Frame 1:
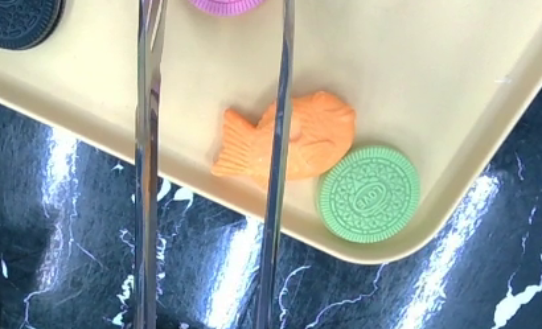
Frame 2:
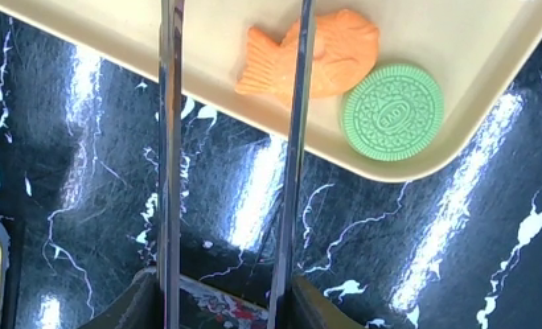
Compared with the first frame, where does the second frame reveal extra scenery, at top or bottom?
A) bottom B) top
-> A
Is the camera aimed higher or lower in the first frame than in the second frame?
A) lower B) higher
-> B
